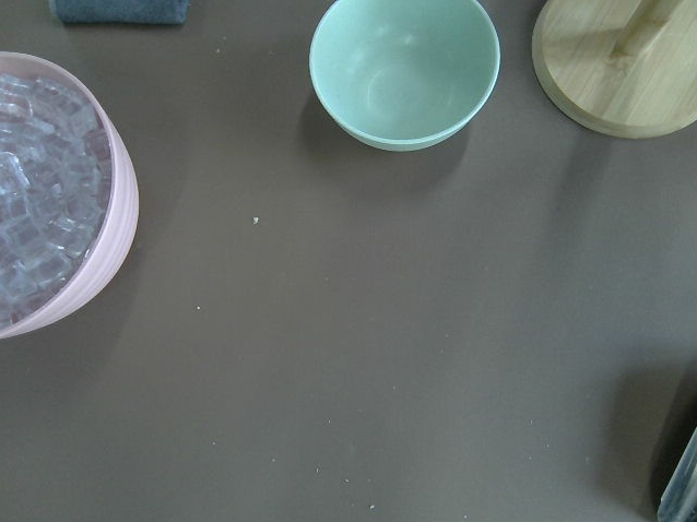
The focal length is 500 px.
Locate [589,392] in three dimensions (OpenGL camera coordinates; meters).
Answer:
(0.171, -0.094, -0.359)

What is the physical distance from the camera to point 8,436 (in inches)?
15.35

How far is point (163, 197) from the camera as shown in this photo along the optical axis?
16.42 inches

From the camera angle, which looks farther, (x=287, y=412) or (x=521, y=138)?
(x=521, y=138)

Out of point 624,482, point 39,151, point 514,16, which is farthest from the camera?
point 514,16

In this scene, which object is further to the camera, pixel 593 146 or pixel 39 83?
pixel 593 146

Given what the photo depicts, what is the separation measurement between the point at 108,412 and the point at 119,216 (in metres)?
0.159

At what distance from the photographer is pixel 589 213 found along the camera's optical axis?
1.258 ft

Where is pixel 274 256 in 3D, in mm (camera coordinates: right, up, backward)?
(-58, 4, -399)

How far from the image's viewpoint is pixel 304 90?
1.393 feet

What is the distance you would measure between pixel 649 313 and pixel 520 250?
0.101m

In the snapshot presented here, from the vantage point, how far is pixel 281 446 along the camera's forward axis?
0.371 m

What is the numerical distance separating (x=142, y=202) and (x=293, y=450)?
233 millimetres

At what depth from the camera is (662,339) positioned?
1.186 ft

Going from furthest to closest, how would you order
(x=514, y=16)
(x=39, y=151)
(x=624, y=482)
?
1. (x=514, y=16)
2. (x=39, y=151)
3. (x=624, y=482)

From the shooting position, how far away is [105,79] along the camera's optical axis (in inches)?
17.46

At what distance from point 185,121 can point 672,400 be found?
431mm

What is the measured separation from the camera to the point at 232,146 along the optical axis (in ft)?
1.379

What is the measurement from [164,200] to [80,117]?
8.7cm

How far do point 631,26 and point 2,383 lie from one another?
0.555m

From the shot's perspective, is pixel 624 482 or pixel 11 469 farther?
pixel 11 469

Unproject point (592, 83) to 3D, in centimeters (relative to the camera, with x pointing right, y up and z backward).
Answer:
(19.0, 13.8, -39.1)

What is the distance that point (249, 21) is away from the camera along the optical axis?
0.442 metres
